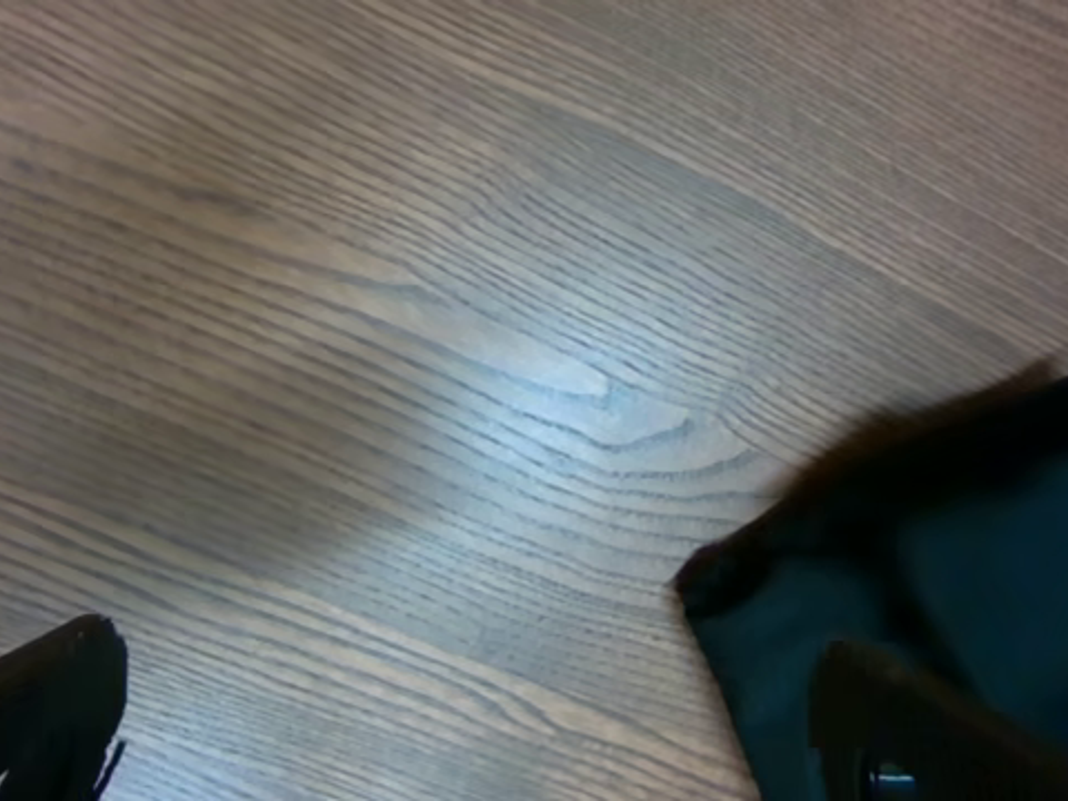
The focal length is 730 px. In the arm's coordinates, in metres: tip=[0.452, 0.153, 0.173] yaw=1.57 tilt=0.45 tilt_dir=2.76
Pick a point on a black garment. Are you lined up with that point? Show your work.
Black garment: at (975, 552)
Going straight down, the gripper lands at: (384, 471)
Offset right in the picture ≈ 0.242 m
Offset up in the picture ≈ -0.035 m
Picture right, in the arm's axes = (cos(yaw), sin(yaw)) = (cos(1.57), sin(1.57)) = (0.001, 1.000)
Picture up, in the arm's axes = (-sin(yaw), cos(yaw)) = (-1.000, 0.001)
Move = offset right × picture right + offset up × picture up = 0.242 × (0.001, 1.000) + (-0.035) × (-1.000, 0.001) = (0.035, 0.242) m
New position = tip + move = (0.452, 0.153) + (0.035, 0.242) = (0.487, 0.395) m
Length of the move = √(0.035² + 0.242²) = 0.245 m
Lined up (within 0.02 m)? 0.245 ≥ 0.02, so no
